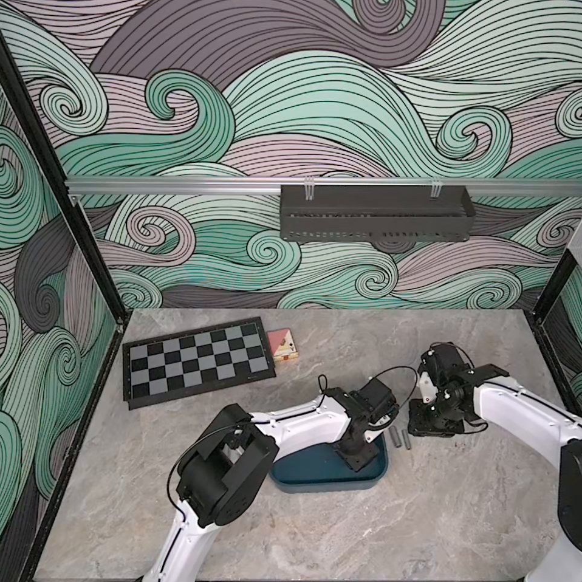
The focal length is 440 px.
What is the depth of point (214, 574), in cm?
80.8
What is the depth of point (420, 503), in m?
0.894
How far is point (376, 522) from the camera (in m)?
0.869
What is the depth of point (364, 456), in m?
0.855
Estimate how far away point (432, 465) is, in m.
0.945
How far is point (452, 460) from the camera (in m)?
0.955
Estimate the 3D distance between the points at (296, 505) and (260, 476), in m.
0.385
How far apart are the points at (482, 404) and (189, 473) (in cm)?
42.1
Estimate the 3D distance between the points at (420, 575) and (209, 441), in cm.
50.9
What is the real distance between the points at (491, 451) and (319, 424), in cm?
52.0
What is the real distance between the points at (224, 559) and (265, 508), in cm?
11.9
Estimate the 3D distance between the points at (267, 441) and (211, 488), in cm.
8.9
